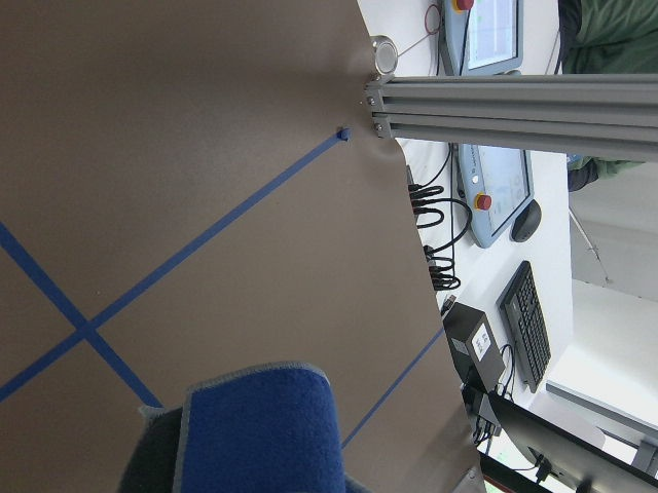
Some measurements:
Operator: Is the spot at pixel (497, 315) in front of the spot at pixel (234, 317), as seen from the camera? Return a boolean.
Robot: false
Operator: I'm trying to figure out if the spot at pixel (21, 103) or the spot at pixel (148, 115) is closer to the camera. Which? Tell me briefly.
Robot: Going with the spot at pixel (21, 103).
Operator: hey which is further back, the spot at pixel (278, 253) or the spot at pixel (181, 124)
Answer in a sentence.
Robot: It would be the spot at pixel (278, 253).
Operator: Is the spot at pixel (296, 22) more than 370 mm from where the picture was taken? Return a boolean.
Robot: true
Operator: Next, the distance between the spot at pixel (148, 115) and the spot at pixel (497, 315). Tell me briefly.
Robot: Around 984 mm.
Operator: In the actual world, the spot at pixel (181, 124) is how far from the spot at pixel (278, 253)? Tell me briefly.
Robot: About 170 mm.
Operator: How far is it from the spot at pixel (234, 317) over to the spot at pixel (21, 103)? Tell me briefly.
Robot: Roughly 266 mm in a straight line.
